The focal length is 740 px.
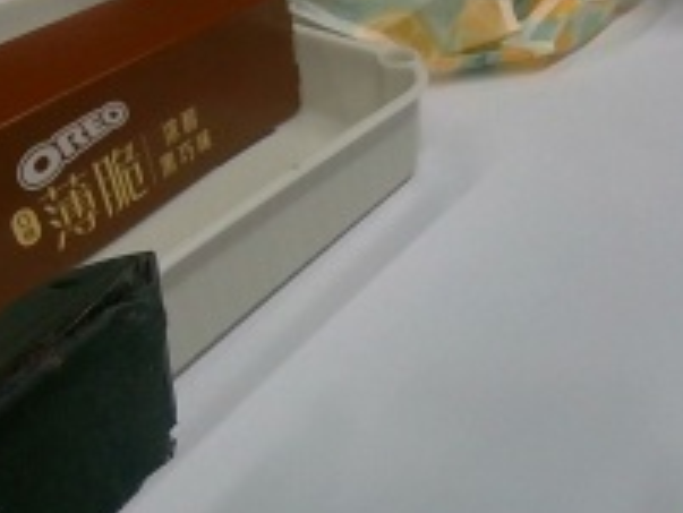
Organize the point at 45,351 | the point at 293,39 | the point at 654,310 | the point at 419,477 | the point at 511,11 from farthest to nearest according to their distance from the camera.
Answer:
the point at 511,11
the point at 293,39
the point at 654,310
the point at 419,477
the point at 45,351

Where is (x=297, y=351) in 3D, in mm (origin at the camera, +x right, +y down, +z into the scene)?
(-12, 28, 220)

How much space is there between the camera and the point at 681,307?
8.55 inches

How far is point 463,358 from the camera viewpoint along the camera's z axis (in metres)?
0.211

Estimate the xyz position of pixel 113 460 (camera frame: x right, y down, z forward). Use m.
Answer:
(-0.024, 0.022, 0.083)

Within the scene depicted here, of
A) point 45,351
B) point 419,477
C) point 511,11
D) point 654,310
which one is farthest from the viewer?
point 511,11

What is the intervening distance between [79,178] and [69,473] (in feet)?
0.602

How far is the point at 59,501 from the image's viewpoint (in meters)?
0.074

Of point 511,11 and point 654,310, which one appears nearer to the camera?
point 654,310

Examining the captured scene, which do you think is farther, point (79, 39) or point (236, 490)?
point (79, 39)

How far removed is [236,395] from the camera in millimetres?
210

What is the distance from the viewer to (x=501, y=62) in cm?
35.3

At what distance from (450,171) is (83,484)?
225 millimetres

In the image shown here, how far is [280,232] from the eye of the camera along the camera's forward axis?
8.98 inches

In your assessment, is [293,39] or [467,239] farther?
[293,39]

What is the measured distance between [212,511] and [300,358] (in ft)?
0.167

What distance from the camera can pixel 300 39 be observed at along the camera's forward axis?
30.6 cm

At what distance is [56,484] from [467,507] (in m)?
0.122

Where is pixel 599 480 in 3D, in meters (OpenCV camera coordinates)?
(0.064, 0.056, 0.175)

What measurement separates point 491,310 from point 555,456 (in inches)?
2.20

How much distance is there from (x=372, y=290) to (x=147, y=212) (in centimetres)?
8.8

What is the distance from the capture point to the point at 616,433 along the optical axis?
0.606ft

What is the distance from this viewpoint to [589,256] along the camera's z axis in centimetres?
24.0
